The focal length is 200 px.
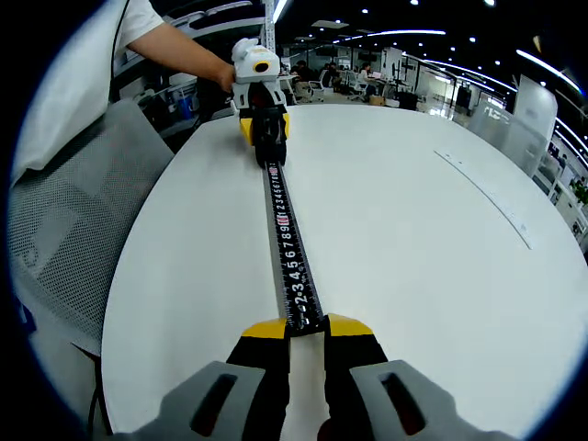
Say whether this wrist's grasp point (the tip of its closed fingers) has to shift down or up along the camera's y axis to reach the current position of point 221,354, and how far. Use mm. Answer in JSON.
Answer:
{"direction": "down", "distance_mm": 31}

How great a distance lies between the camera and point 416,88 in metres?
3.558

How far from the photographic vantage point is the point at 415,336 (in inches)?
4.39

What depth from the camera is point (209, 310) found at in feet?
0.437

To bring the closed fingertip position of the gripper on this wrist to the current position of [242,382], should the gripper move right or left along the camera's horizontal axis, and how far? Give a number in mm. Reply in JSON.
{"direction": "left", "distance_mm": 24}

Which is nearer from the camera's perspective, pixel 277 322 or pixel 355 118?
pixel 277 322

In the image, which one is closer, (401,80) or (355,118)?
(355,118)

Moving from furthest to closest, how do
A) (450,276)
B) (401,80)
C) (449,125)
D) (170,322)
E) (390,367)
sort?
1. (401,80)
2. (449,125)
3. (450,276)
4. (170,322)
5. (390,367)

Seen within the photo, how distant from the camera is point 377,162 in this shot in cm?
28.7

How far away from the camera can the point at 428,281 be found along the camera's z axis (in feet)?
0.468

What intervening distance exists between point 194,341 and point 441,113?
19.225 feet

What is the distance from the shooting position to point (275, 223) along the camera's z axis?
179 millimetres

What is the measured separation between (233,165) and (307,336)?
269 millimetres

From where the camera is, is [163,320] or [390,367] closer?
[390,367]

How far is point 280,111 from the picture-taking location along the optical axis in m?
0.242

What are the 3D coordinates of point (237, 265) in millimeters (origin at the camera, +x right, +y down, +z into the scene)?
(-57, 36, 163)

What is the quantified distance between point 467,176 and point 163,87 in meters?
1.630

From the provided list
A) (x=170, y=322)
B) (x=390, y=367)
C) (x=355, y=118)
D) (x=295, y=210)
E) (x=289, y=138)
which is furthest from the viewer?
(x=355, y=118)

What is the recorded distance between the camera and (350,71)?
3.720 metres

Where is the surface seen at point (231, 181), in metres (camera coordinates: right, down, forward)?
(-0.100, -0.062, 0.258)

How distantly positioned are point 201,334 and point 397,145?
1.420ft

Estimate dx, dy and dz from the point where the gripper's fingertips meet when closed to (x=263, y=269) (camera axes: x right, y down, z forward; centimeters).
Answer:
(-3.7, -2.4, 3.5)

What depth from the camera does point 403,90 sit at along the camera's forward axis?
137.91 inches

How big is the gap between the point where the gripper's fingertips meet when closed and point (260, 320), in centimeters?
3.6

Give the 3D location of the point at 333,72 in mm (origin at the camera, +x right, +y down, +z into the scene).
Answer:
(798, -3983, 3873)

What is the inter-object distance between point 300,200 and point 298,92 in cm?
454.3

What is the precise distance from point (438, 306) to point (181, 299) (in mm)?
221
